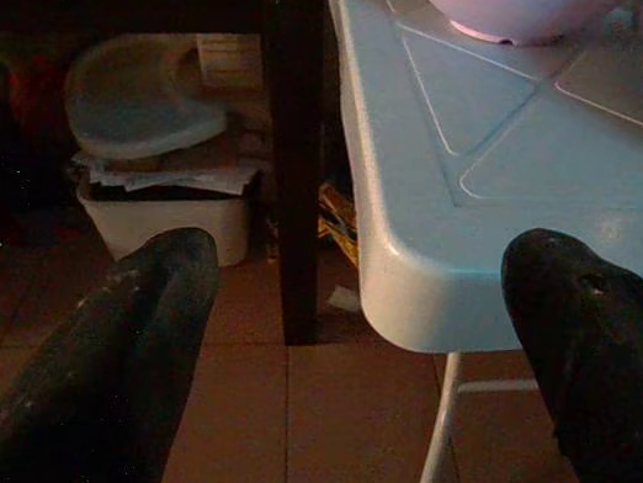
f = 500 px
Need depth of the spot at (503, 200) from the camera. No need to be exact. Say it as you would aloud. Seven inches.
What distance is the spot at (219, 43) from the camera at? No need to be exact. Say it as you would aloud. Thirty-nine inches.
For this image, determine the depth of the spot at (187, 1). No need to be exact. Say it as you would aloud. Eighteen inches.
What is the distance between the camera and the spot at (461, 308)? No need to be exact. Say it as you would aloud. Six inches.
